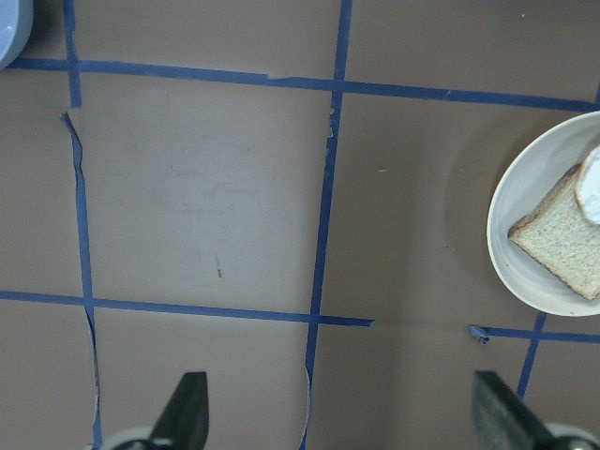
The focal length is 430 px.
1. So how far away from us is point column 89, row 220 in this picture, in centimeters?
43.4cm.
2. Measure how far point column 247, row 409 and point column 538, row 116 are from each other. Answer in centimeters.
43.1cm.
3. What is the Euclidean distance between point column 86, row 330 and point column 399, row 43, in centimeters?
43.0cm.
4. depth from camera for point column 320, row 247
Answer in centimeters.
44.1cm.
